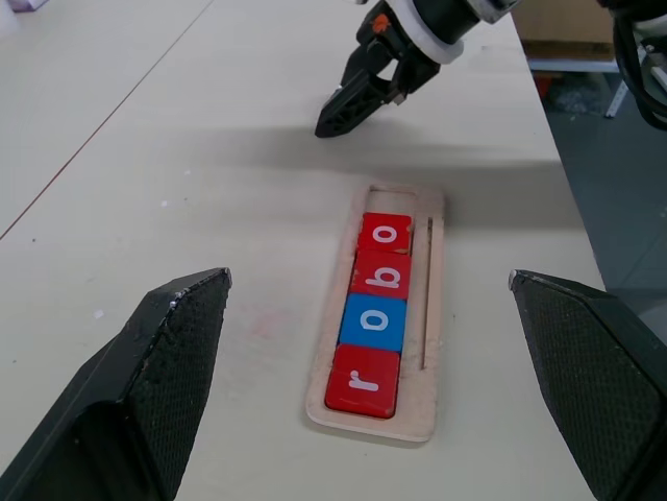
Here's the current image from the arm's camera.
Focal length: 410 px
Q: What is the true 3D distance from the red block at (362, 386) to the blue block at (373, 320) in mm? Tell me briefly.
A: Around 36 mm.
